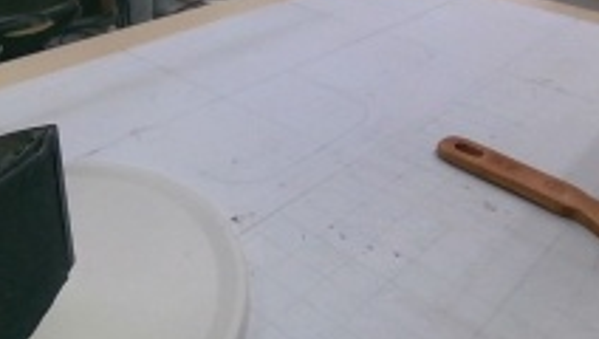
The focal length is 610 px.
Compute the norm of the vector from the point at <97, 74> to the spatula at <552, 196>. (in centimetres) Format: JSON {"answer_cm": 35.2}
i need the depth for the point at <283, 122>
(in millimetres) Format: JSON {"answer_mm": 436}
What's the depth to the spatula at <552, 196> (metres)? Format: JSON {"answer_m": 0.354}
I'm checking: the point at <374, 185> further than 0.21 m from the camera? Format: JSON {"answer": true}
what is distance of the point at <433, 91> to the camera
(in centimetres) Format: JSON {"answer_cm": 48.5}
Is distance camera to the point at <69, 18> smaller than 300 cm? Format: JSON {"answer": true}
